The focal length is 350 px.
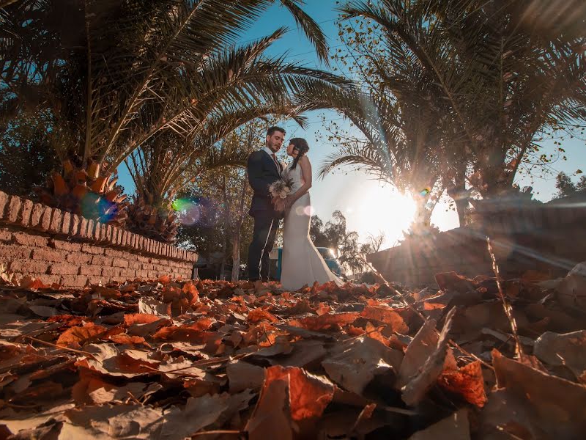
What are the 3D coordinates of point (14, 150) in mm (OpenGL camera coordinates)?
(-10705, 2658, -13282)

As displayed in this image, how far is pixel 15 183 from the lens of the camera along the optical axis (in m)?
14.1

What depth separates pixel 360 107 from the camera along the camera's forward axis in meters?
5.89

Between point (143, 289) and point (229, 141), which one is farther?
point (229, 141)

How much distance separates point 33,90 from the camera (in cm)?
387

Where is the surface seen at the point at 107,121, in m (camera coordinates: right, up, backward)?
(-2.20, 1.17, -4.13)

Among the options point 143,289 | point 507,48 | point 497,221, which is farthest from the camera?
point 507,48

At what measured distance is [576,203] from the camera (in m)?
2.29

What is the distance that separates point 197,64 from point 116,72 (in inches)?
40.6

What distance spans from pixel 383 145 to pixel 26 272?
230 inches

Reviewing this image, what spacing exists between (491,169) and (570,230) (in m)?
2.64

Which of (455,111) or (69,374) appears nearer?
(69,374)

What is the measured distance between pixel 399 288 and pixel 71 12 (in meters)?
4.01

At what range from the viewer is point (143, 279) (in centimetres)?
462

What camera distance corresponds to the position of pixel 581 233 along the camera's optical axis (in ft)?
7.76

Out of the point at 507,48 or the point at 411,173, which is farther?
the point at 411,173

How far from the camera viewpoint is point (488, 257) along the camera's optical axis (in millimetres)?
2965

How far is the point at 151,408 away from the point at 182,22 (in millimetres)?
4355

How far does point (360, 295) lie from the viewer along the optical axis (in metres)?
2.64

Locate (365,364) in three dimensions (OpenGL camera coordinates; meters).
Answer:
(0.13, -0.25, -0.62)

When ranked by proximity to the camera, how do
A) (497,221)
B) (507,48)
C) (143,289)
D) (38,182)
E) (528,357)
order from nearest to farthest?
1. (528,357)
2. (143,289)
3. (497,221)
4. (507,48)
5. (38,182)

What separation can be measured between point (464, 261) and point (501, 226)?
577 mm

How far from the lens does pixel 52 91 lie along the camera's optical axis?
3958 millimetres
